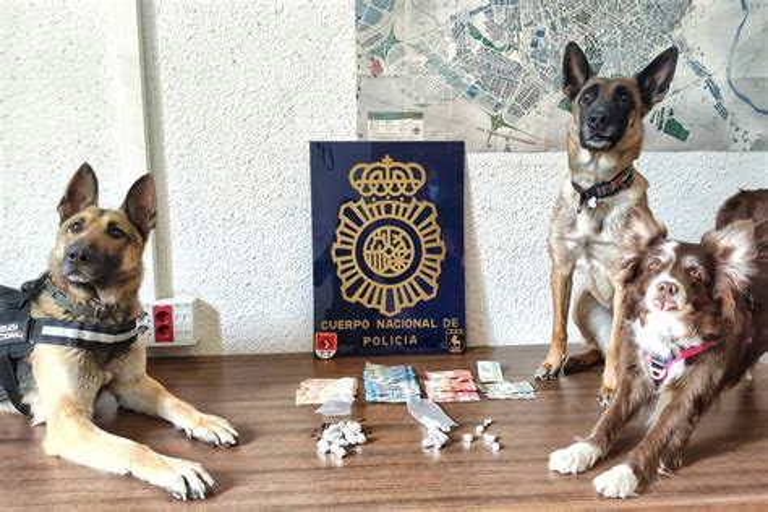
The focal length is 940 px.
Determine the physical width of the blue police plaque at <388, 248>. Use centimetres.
Around 36.8 centimetres.

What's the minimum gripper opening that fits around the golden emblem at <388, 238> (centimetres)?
Around 26.4 centimetres.

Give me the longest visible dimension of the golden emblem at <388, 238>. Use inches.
Around 15.4 inches.

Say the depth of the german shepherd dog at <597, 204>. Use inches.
Around 82.9 inches.

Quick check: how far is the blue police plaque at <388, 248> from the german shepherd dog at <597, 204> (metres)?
Around 0.525 metres.

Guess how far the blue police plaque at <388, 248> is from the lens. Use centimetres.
Around 232.5 centimetres.

